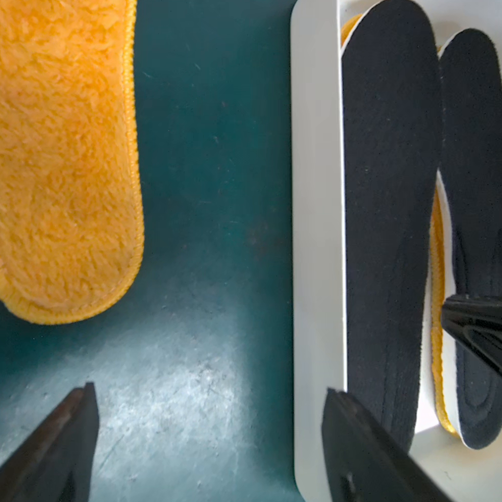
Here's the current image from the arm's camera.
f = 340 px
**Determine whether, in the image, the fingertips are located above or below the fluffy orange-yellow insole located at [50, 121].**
below

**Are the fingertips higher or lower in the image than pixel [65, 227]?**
lower

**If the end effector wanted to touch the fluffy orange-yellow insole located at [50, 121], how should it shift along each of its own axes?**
left by 58 mm; up by 62 mm; forward by 61 mm

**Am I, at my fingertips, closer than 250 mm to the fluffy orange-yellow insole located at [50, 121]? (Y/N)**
Y

